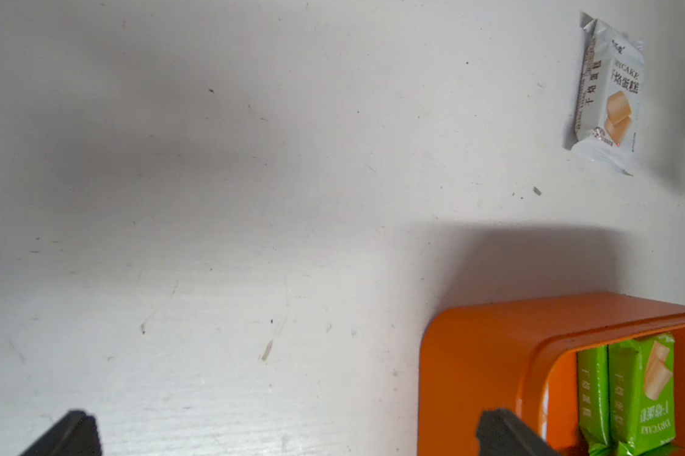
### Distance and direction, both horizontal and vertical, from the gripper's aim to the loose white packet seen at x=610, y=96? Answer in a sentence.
The lateral and vertical move bringing the gripper in line with the loose white packet seen at x=610, y=96 is 20.0 cm right and 2.3 cm up.

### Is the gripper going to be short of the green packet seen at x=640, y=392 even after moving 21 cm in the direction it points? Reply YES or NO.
NO

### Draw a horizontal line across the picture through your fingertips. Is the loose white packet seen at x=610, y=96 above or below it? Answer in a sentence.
The loose white packet seen at x=610, y=96 appears above the fingertips in the picture.

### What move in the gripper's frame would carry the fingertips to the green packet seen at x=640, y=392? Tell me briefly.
Go 19.9 cm right, 11.1 cm down and 9.8 cm forward.

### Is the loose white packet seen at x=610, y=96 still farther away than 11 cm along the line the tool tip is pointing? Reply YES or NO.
YES

